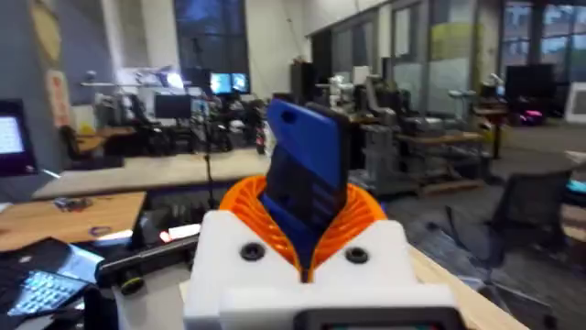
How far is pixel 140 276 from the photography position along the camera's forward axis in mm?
297

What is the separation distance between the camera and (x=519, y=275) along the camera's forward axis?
2.286m

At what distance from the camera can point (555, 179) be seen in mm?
1509

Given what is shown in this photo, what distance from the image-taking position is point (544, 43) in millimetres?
4959

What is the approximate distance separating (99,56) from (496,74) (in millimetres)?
5838

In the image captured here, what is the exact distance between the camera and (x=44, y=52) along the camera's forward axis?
2.756m

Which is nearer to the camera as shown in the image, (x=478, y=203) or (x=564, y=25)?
(x=478, y=203)

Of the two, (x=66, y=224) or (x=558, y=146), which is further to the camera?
(x=558, y=146)

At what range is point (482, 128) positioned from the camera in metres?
4.819

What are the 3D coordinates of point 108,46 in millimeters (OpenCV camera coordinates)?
(-3012, -1823, 5349)

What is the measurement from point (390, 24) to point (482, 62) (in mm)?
1564

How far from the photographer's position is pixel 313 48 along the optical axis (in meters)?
7.062

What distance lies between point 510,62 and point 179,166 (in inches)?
196.62

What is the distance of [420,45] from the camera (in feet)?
16.696

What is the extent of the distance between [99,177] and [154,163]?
0.407 metres

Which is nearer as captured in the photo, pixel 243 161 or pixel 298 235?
pixel 298 235

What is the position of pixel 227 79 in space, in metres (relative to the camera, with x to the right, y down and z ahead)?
(-1.299, -1.516, 6.276)
